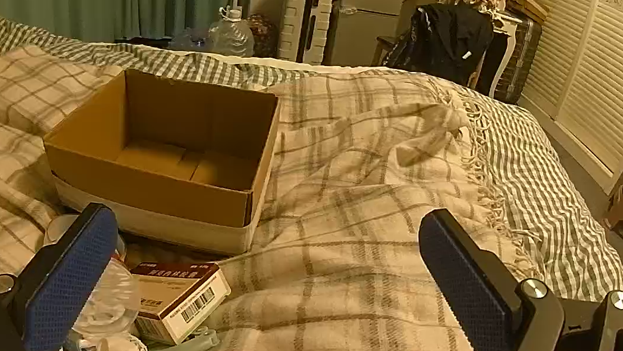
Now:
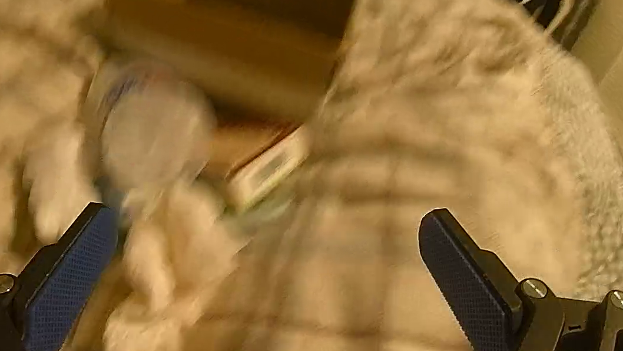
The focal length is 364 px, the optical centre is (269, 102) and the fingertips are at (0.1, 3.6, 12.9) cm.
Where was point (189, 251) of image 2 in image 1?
out of view
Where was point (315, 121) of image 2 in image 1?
[242, 252]
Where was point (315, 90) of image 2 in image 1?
[235, 227]
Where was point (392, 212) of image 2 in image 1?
[303, 334]
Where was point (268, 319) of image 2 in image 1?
out of view
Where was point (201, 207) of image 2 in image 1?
out of view
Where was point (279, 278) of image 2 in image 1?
out of view
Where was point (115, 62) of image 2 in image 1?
[62, 215]
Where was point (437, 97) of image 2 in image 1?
[360, 204]
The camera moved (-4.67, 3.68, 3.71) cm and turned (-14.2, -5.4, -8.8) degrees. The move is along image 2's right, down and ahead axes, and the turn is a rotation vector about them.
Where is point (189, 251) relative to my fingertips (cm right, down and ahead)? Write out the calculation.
Match in image 1: out of view, so can't triangulate
Depth by eye ≈ 14.2 cm
Right of the camera ≈ -3.4 cm
Down from the camera ≈ 6.3 cm
From the fingertips = (right, down, depth) - fingertips = (-3.4, 6.3, 14.2) - (0.1, 3.6, 12.9) = (-3.5, 2.7, 1.3) cm
Would closing now pinch that exact spot? no
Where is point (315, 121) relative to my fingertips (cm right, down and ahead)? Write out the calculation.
Match in image 1: (242, 252)
Lens distortion: small
Without the rotation = (242, 252) rotated by (14.2, 5.4, 8.8) degrees = (263, 151)
Shift in x = 263 - 315 = -52 px
Pixels from centre = 263 - 269 = -6 px
Depth = (focal length * move right - pixels from centre * move ahead) / shift = (364 * (-4.67) - (-6) * 3.71) / (-52) = (-1699.88 - (-22.26)) / (-52) = -1677.62 / (-52) = 32.3 cm
Right of the camera = (x - centre x) * depth / focal length = (315 - 269) * 32.3 / 364 = 4.1 cm
Down from the camera = (y - centre y) * depth / focal length = (121 - 102) * 32.3 / 364 = 1.7 cm
From the fingertips = (right, down, depth) - fingertips = (4.1, 1.7, 32.3) - (0.1, 3.6, 12.9) = (4.0, -1.9, 19.4) cm
Would closing now pinch that exact spot? no
